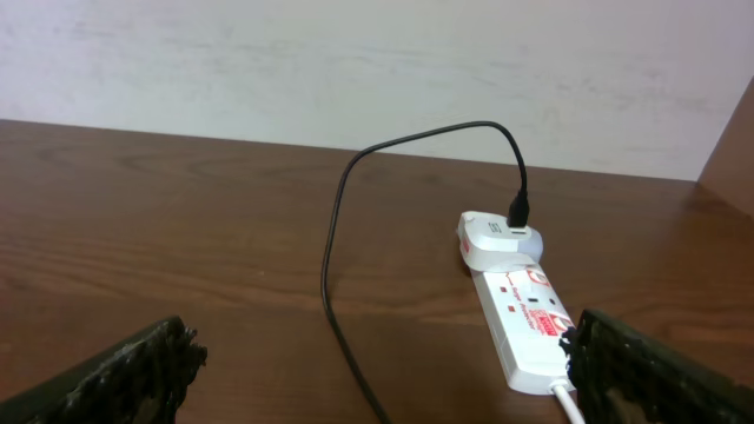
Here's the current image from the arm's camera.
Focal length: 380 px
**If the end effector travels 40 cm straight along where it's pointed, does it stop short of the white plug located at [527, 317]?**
no

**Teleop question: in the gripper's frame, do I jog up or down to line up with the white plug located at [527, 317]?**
Go down.

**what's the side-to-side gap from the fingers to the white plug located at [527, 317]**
About 4.8 in right.

